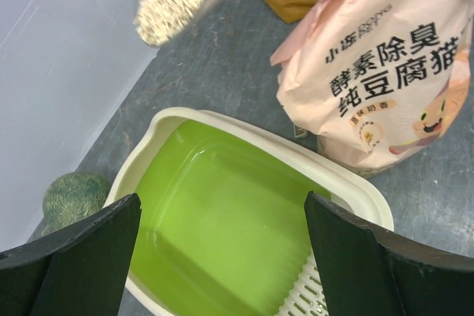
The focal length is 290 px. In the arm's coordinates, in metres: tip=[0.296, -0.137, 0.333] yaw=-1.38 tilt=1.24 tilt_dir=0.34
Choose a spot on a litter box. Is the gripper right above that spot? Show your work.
Litter box: at (222, 178)
Where the gripper would land: (310, 241)
Error right in the image: about -0.137 m
Error up in the image: about 0.109 m
Image right, in the arm's axes = (cos(yaw), sin(yaw)) = (cos(-1.38), sin(-1.38)) = (0.190, -0.982)
Image up, in the arm's axes = (-sin(yaw), cos(yaw)) = (0.982, 0.190)
Move = error right * image right + error up * image up = -0.137 * (0.190, -0.982) + 0.109 * (0.982, 0.190) = (0.081, 0.155) m
Target = tip + move = (0.296, -0.137) + (0.081, 0.155) = (0.377, 0.018) m
Length of the move = sqrt(0.081^2 + 0.155^2) = 0.175 m
Lined up (within 0.02 m)? 0.175 >= 0.02, so no
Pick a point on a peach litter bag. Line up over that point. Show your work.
Peach litter bag: at (373, 54)
Where the gripper would land: (310, 241)
Error right in the image: about 0.098 m
Error up in the image: about 0.156 m
Image right, in the arm's axes = (cos(yaw), sin(yaw)) = (cos(-1.38), sin(-1.38)) = (0.190, -0.982)
Image up, in the arm's axes = (-sin(yaw), cos(yaw)) = (0.982, 0.190)
Move = error right * image right + error up * image up = 0.098 * (0.190, -0.982) + 0.156 * (0.982, 0.190) = (0.172, -0.067) m
Target = tip + move = (0.296, -0.137) + (0.172, -0.067) = (0.468, -0.204) m
Length of the move = sqrt(0.172^2 + (-0.067)^2) = 0.185 m
Lined up already (within 0.02 m)? 0.185 >= 0.02, so no
